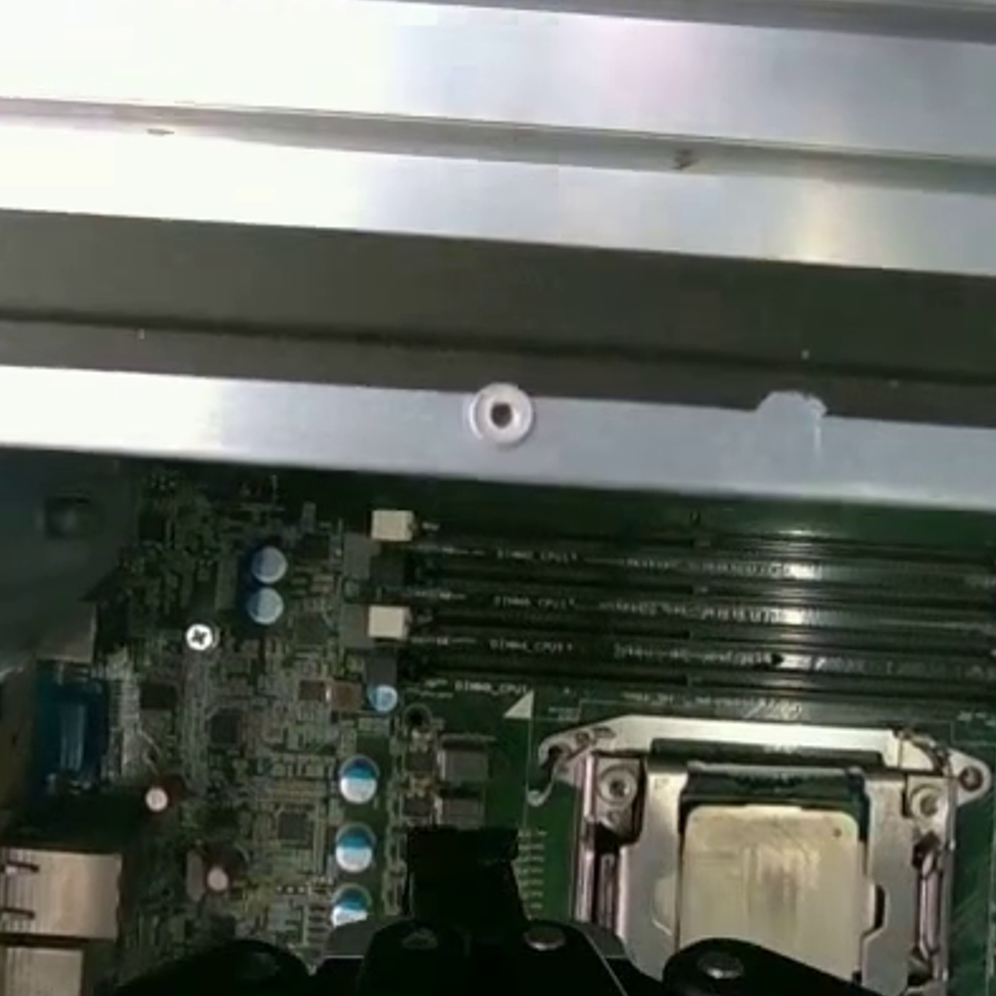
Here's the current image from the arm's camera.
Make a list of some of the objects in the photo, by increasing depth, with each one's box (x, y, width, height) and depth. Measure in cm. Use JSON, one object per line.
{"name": "blue capacitor", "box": [334, 824, 43, 51], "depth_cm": 21.6}
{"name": "blue capacitor", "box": [339, 756, 40, 50], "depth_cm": 21.6}
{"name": "blue capacitor", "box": [329, 885, 43, 43], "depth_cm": 21.7}
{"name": "blue capacitor", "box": [248, 546, 40, 40], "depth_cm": 22.3}
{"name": "blue capacitor", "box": [245, 586, 41, 41], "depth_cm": 22.4}

